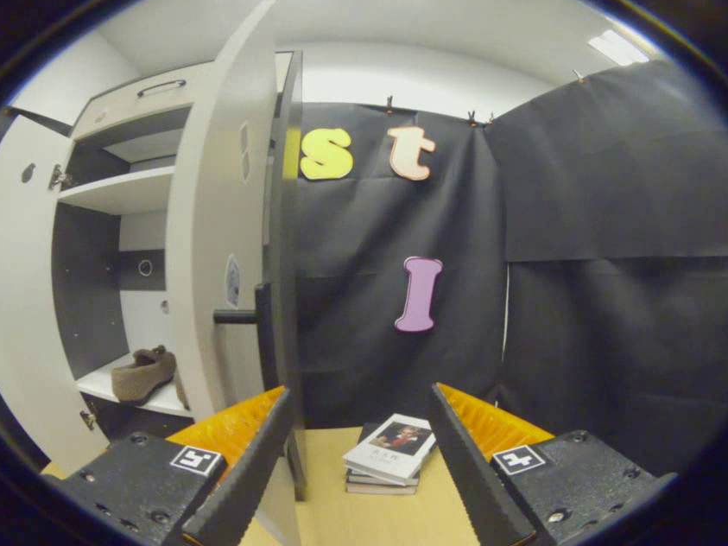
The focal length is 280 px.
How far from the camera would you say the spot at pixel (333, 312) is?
917 mm.

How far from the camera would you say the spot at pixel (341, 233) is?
934 mm.

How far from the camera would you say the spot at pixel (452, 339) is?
983 mm.

